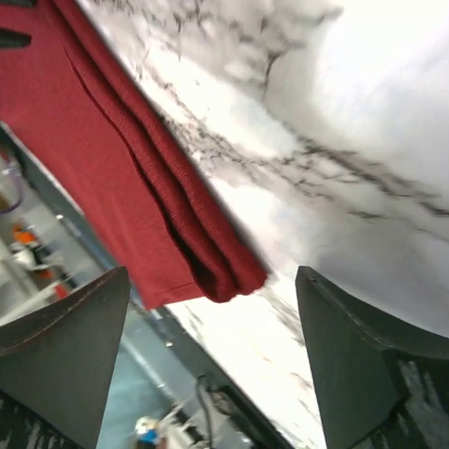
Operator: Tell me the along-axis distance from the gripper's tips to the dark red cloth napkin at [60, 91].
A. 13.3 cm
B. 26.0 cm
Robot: A
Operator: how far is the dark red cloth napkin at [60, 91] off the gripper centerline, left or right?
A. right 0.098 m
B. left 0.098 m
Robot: B
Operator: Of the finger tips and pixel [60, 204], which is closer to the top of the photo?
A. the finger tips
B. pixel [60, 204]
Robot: B
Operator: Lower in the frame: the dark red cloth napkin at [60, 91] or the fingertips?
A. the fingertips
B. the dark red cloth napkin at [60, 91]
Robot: A
